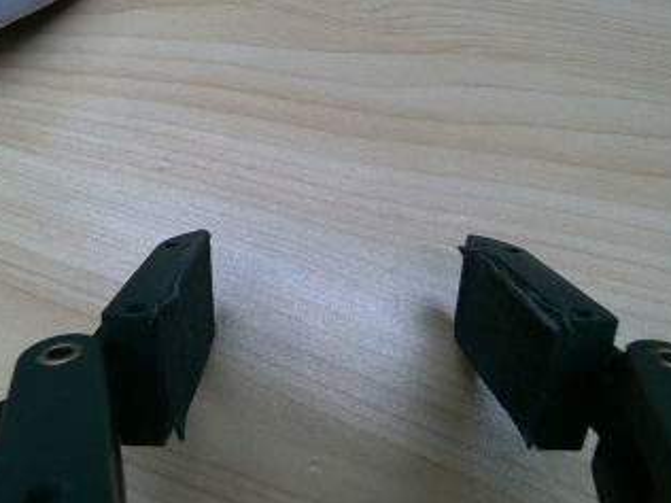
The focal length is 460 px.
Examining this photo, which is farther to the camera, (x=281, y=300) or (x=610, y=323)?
(x=281, y=300)

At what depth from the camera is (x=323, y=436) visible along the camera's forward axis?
9.6 centimetres

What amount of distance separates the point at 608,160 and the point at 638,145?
0.041 feet

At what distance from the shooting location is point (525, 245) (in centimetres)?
12.4

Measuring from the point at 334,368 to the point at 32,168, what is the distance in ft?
0.33

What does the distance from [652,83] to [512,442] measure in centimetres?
13.1

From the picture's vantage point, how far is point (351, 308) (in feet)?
0.36

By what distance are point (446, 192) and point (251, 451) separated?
8.3cm

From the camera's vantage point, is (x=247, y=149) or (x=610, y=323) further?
(x=247, y=149)

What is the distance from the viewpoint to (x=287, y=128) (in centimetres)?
13.7

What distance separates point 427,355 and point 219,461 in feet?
0.17

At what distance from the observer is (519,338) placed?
0.07 m

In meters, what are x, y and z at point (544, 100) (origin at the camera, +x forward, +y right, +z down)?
(0.152, 0.066, -0.048)

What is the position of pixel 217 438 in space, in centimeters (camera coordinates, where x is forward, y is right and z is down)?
(9.3, -2.4, 3.9)

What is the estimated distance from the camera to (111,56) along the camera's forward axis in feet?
0.48

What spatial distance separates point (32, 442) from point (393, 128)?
121 millimetres

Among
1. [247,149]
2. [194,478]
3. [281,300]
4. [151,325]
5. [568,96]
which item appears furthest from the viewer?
[568,96]

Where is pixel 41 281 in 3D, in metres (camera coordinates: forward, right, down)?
(0.106, -0.071, 0.007)

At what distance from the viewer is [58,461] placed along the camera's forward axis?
43mm

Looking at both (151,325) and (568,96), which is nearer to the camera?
(151,325)

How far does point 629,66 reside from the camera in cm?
16.3

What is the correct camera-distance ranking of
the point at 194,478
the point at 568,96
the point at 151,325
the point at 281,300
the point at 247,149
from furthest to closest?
the point at 568,96, the point at 247,149, the point at 281,300, the point at 194,478, the point at 151,325

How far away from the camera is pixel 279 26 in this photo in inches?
6.31
